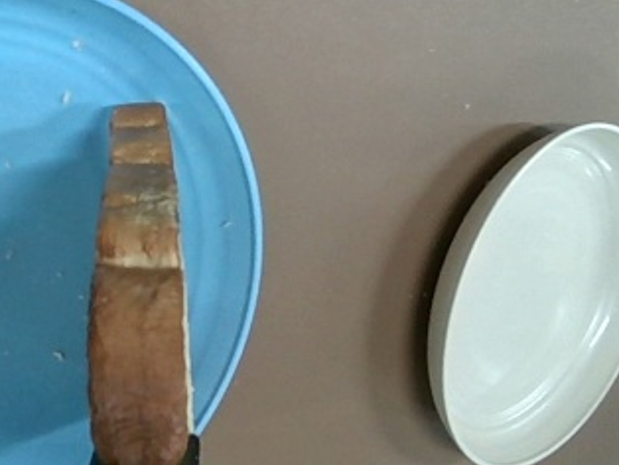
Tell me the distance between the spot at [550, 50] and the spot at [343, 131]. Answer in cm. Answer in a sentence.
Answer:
It comes to 15 centimeters.
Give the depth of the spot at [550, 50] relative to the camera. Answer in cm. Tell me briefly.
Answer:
About 42 centimeters from the camera.
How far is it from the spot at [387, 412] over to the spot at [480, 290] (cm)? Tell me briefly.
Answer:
Just about 8 centimeters.
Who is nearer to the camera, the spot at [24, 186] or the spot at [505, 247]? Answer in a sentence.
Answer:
The closer one is the spot at [24, 186].
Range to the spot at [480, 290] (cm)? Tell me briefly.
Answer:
Estimated at 43 centimeters.
